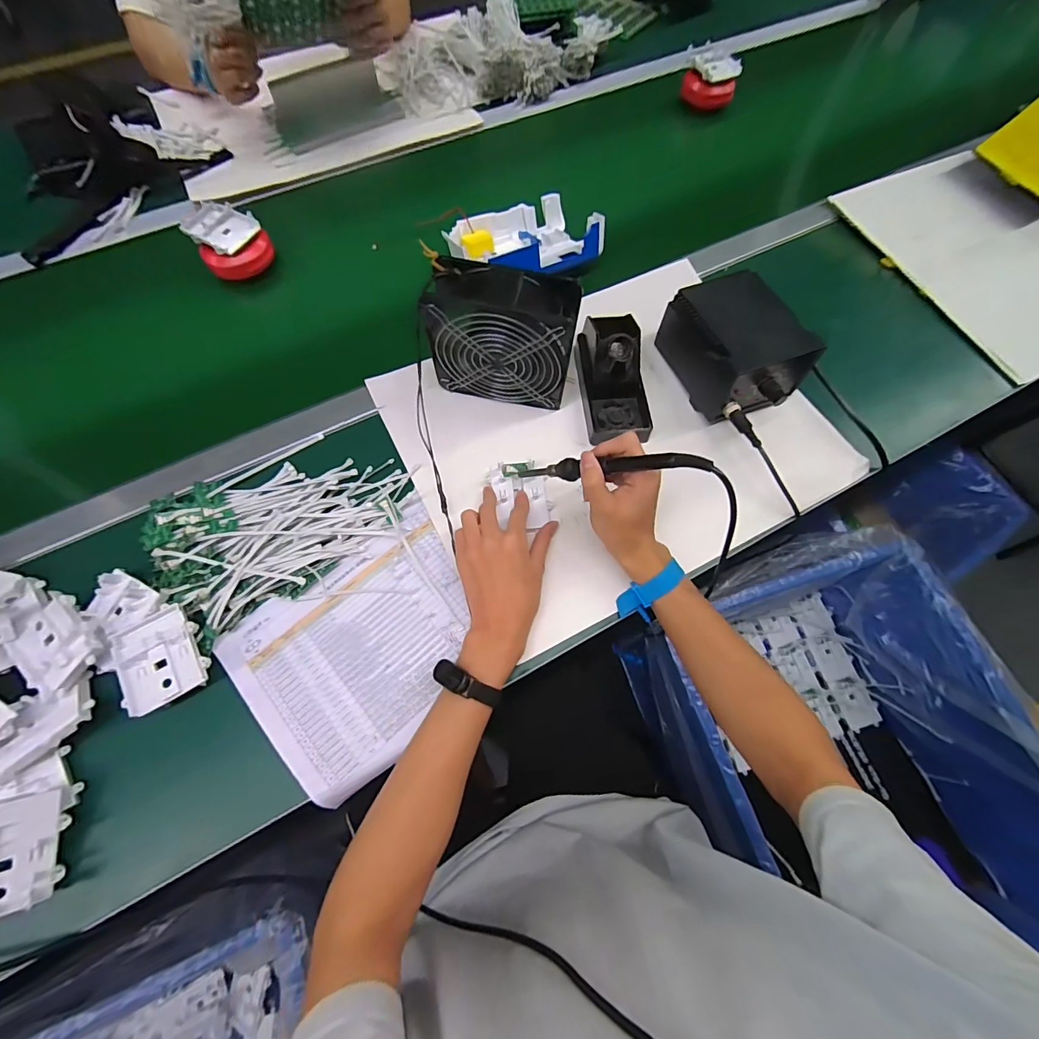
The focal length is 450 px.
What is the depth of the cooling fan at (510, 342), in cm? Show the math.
Edge pixels: (418, 303), (575, 331)
True size ≈ 17.6 cm
Size in the image = √((575 − 418)² + (331 − 303)²) = 159 px
Depth = focal length × true size / size in the image = 450 × 17.6 / 159 = 49.8 cm
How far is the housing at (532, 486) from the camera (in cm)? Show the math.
Edge pixels: (529, 460), (529, 531)
True size ≈ 7.8 cm
Size in the image = 531 − 460 = 71 px
Depth = focal length × true size / size in the image = 450 × 7.8 / 71 = 49.4 cm
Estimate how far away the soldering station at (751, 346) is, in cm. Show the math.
Edge pixels: (678, 290), (785, 401)
True size ≈ 18.6 cm
Size in the image = √((785 − 678)² + (401 − 290)²) = 154 px
Depth = focal length × true size / size in the image = 450 × 18.6 / 154 = 54.4 cm
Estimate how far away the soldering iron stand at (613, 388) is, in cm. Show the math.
Edge pixels: (603, 317), (619, 435)
True size ≈ 14.3 cm
Size in the image = √((619 − 603)² + (435 − 317)²) = 119 px
Depth = focal length × true size / size in the image = 450 × 14.3 / 119 = 54.1 cm
